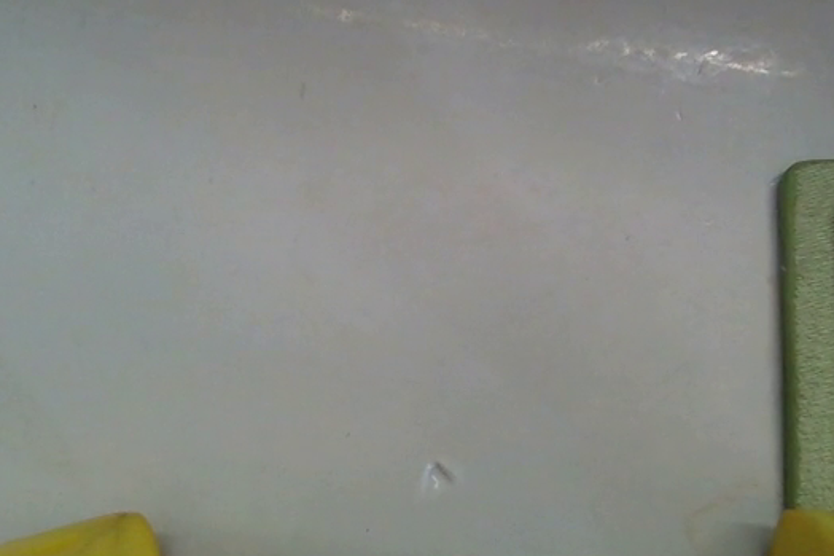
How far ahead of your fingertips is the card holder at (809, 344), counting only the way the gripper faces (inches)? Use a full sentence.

Moving straight along its axis, the tool tip reaches the level of the card holder at (809, 344) after 0.7 inches.

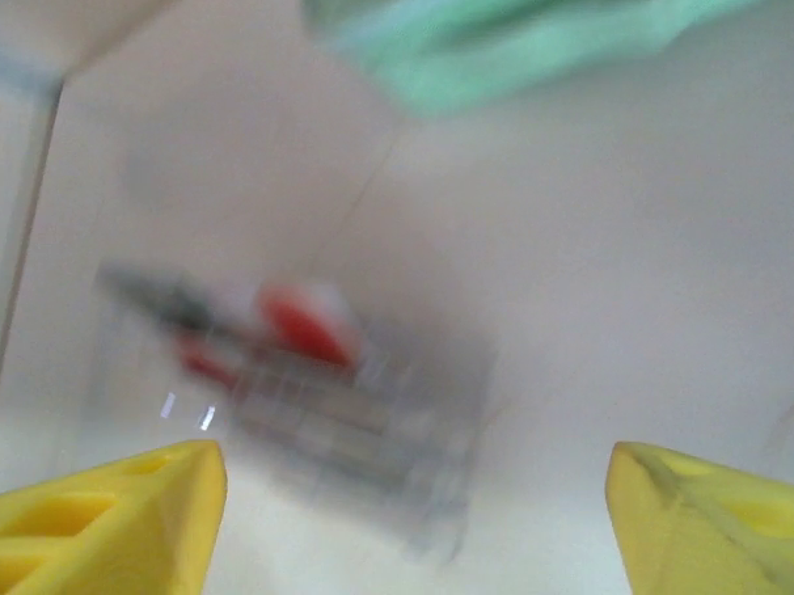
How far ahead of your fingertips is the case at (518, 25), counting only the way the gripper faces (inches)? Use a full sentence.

Moving straight along its axis, the tool tip reaches the level of the case at (518, 25) after 7.4 inches.

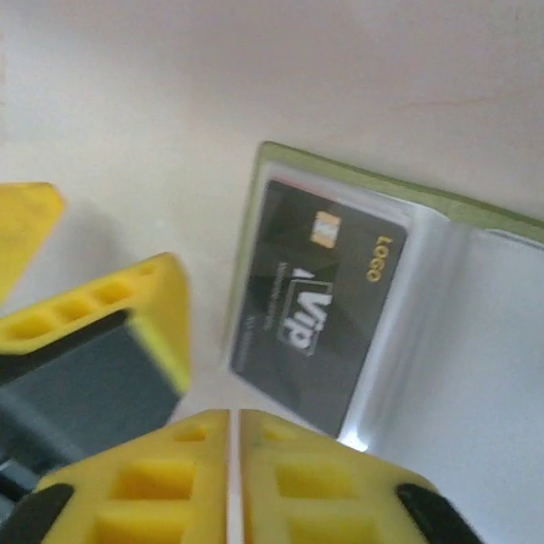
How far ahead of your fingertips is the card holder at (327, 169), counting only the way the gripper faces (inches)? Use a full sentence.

Moving straight along its axis, the tool tip reaches the level of the card holder at (327, 169) after 3.6 inches.

